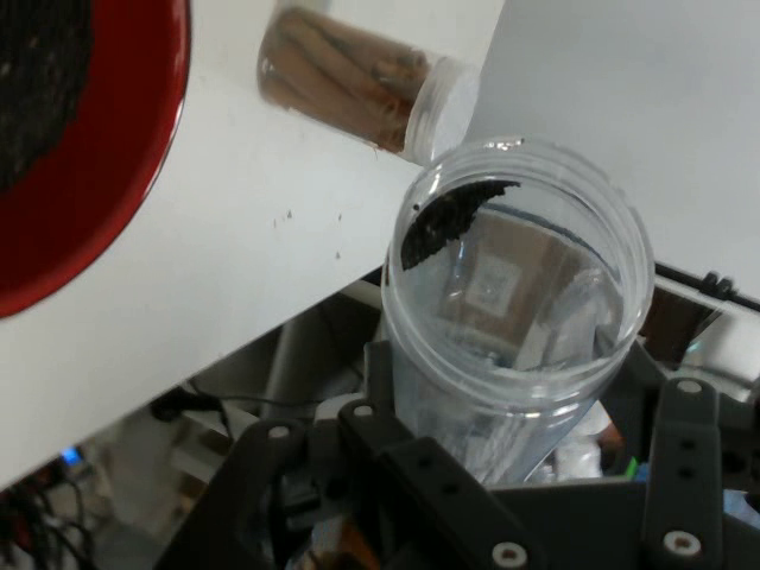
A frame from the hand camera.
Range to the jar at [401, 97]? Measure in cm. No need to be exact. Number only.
40
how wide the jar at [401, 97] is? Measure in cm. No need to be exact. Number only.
6
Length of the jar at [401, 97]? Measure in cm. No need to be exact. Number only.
13
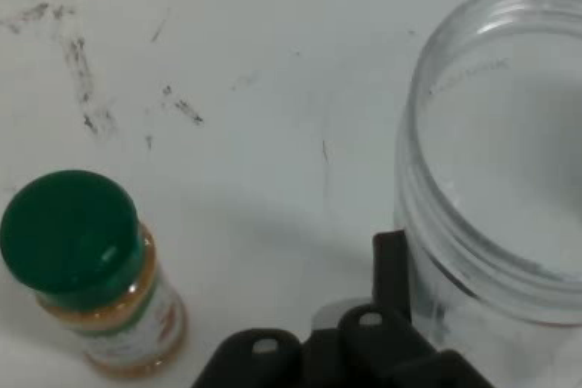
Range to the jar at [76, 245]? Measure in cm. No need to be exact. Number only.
25
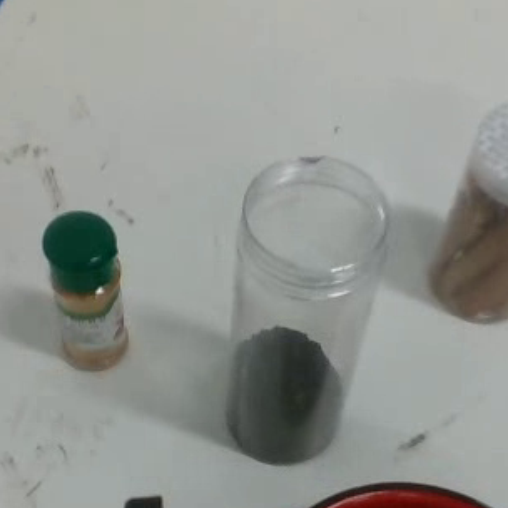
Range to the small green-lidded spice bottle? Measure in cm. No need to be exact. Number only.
50
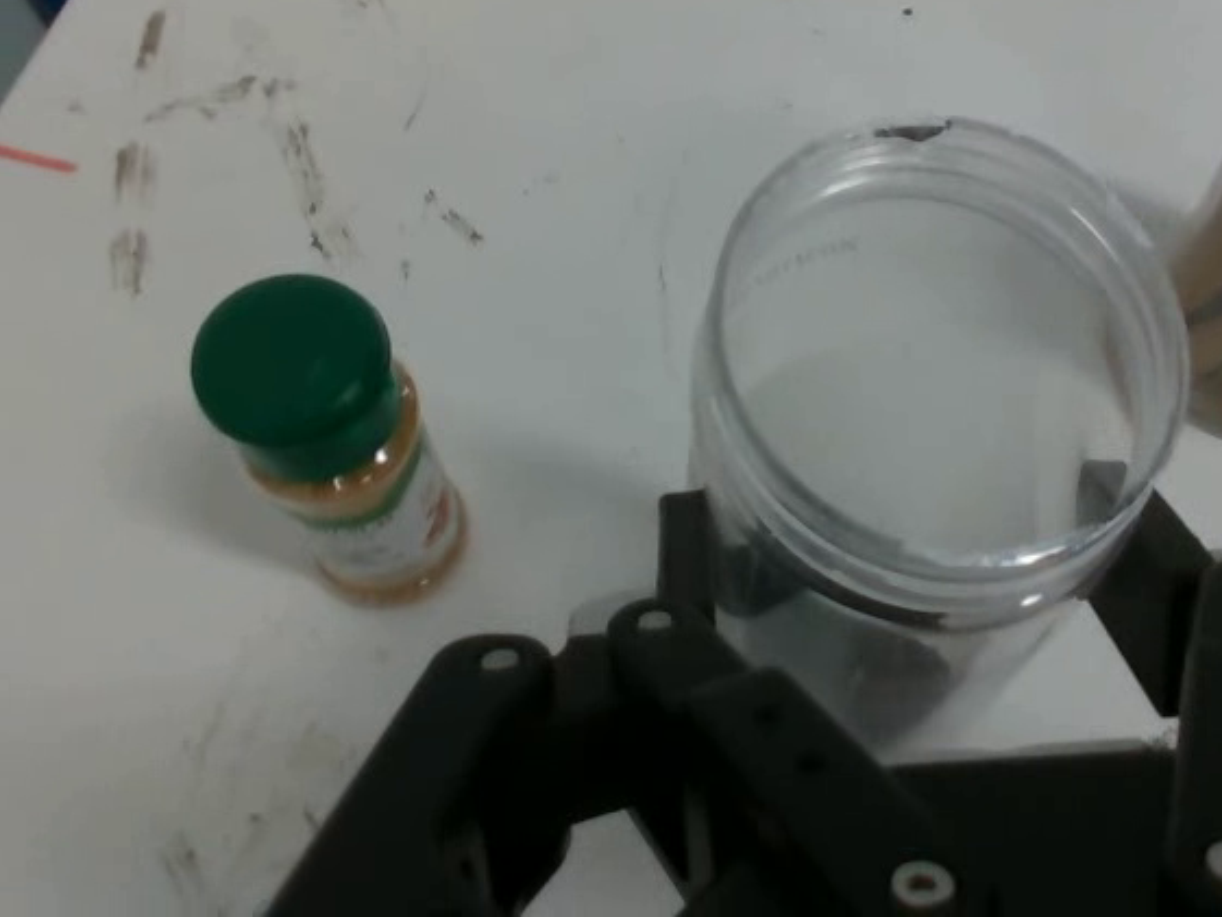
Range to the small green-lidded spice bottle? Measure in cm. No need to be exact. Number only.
25
